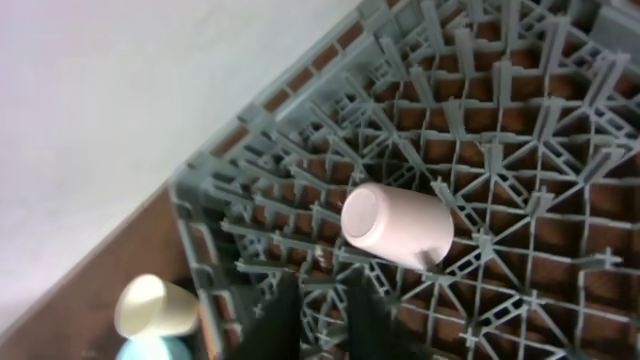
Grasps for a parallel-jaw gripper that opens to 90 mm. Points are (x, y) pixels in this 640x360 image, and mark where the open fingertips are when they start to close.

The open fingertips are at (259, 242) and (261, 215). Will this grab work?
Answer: No

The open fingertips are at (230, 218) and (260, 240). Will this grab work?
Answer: Yes

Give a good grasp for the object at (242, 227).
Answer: [[245, 243], [247, 217]]

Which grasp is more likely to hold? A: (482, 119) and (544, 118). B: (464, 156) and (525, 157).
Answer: B

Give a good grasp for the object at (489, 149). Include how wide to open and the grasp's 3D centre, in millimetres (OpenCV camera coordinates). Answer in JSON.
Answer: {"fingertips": [[486, 129], [490, 186]], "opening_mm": 56, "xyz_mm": [158, -20, 297]}

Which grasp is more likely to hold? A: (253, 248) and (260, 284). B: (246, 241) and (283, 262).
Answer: A

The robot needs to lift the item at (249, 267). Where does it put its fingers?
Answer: [[254, 280], [262, 253]]

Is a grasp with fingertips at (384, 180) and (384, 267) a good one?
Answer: Yes

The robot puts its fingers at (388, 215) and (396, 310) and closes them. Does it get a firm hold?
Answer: No

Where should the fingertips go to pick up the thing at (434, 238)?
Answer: [[393, 178], [401, 269]]

